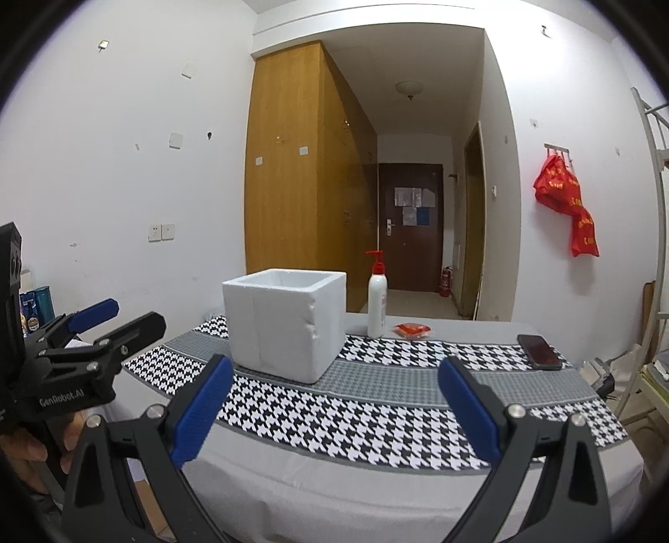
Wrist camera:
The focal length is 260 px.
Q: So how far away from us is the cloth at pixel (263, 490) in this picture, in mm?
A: 193 millimetres
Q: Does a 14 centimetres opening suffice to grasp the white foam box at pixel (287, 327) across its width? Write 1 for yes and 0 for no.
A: 0
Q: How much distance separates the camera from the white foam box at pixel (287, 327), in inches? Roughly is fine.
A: 15 inches
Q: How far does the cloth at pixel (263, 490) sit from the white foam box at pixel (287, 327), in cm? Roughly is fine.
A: 25 centimetres
